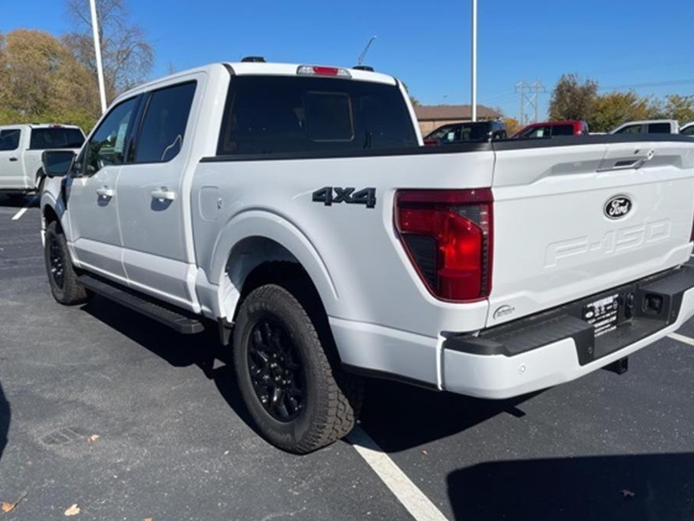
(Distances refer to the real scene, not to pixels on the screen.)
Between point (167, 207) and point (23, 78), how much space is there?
1618 inches

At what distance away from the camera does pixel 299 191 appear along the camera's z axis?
9.35ft

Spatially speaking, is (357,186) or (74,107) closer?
(357,186)

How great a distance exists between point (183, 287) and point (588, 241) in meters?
2.38

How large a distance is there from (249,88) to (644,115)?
45489 mm

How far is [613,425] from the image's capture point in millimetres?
3549

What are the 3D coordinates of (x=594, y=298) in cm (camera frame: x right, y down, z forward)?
(116, 18, 288)

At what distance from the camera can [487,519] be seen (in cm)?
273

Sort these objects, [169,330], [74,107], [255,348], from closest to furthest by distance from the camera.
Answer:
[255,348] → [169,330] → [74,107]

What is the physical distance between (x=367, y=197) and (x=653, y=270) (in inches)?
69.1

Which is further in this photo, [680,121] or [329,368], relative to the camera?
[680,121]

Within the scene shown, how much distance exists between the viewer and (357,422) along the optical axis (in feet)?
11.3

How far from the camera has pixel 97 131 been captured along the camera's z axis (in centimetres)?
522

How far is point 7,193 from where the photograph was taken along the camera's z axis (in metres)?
15.7

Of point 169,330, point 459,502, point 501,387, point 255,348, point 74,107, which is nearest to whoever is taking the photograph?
point 501,387

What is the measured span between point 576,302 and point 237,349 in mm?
1848

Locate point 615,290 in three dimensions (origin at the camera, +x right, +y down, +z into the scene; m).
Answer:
(1.31, 0.15, 3.01)

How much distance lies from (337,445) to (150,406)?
1303 mm

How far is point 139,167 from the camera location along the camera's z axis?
4.22m

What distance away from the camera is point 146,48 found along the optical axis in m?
32.6

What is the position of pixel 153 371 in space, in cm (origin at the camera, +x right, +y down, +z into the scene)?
(-142, 81, 447)

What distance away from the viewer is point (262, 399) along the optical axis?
11.2 ft

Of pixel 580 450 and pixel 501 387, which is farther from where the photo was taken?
pixel 580 450
